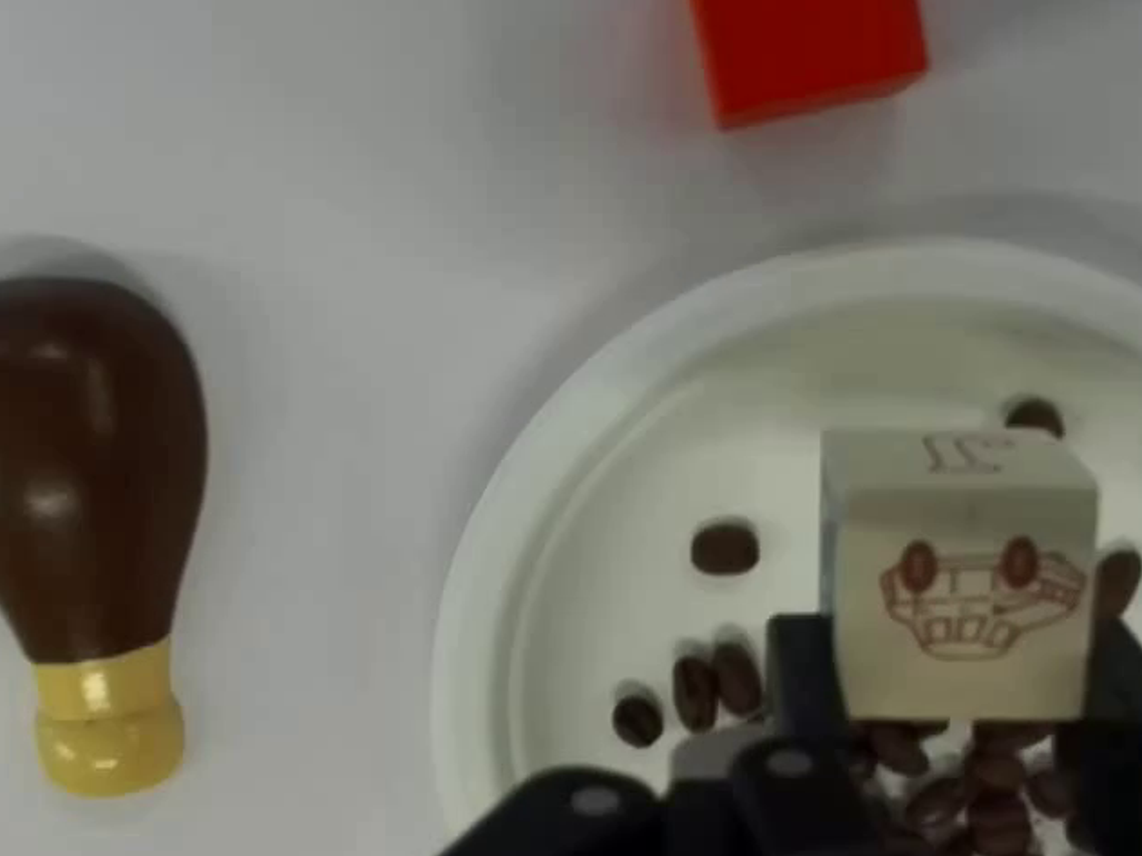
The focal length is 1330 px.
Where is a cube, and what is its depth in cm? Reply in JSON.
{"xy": [967, 590], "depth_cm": 15.3}
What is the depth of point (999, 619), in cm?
15.3
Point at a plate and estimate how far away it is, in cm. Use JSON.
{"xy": [478, 646], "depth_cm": 21.3}
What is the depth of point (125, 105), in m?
0.203
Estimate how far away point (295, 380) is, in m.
0.212
